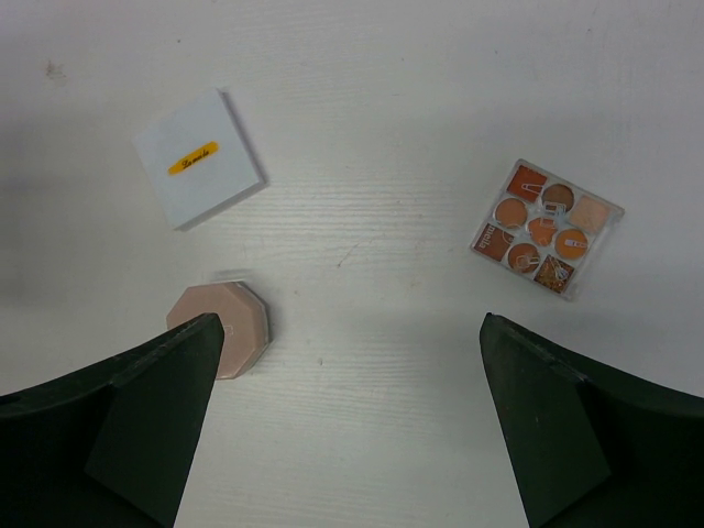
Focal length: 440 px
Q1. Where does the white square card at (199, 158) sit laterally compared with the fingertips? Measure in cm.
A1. left by 10.5

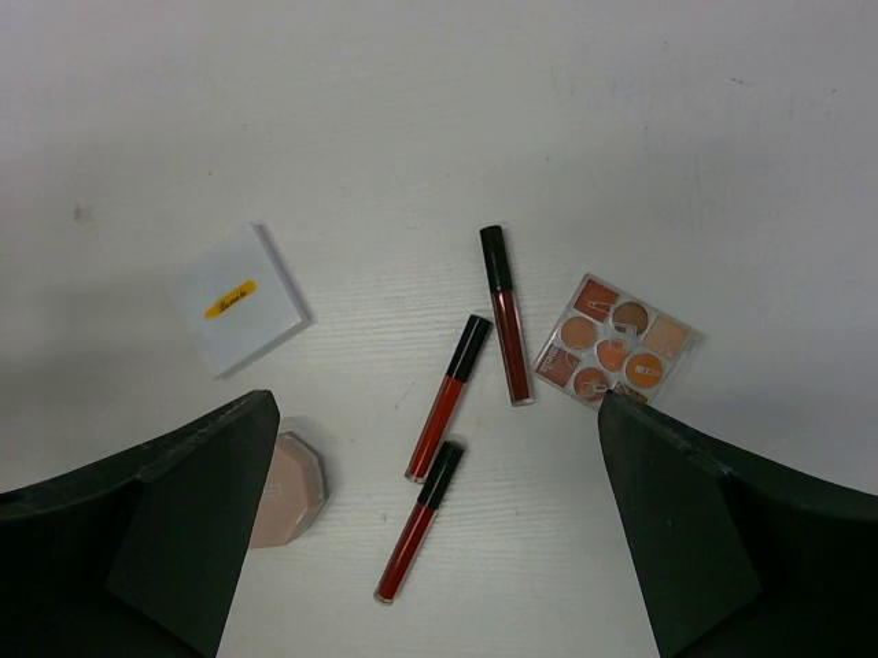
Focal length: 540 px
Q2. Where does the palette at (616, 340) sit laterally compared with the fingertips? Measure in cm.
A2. right by 9.9

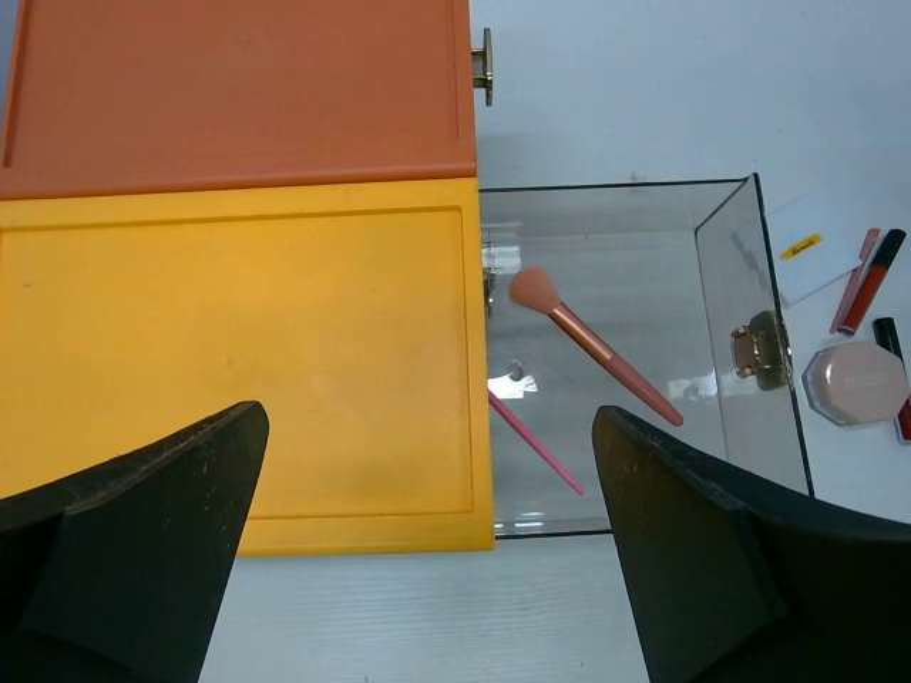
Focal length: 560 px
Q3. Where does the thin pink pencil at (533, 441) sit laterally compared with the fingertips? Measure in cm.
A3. right by 7.3

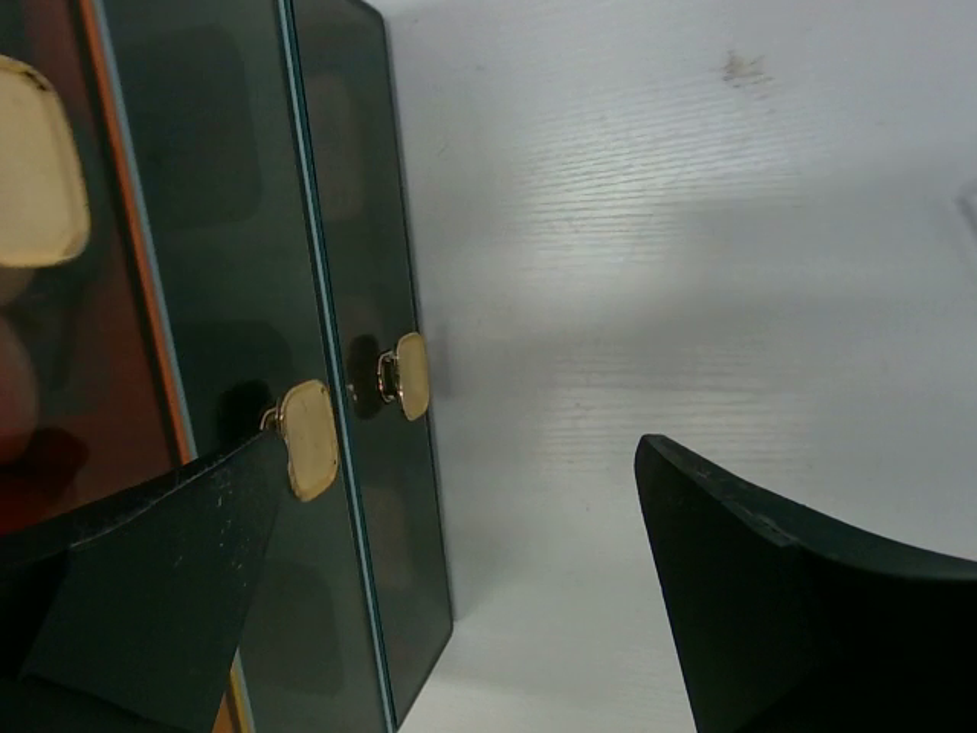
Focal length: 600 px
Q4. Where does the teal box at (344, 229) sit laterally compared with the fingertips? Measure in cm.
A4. left by 5.0

